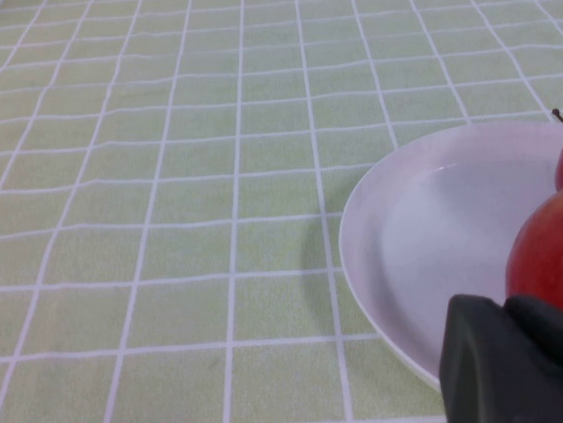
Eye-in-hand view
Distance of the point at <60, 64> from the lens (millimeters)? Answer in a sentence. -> Looking through the camera, the point at <60, 64> is about 467 millimeters away.
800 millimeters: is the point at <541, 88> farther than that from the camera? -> no
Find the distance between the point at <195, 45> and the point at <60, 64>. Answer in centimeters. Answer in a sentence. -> The point at <195, 45> and the point at <60, 64> are 10.7 centimeters apart.
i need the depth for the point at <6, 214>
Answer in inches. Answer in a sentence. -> Measured from the camera, the point at <6, 214> is 13.2 inches away.
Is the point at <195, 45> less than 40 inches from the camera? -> yes
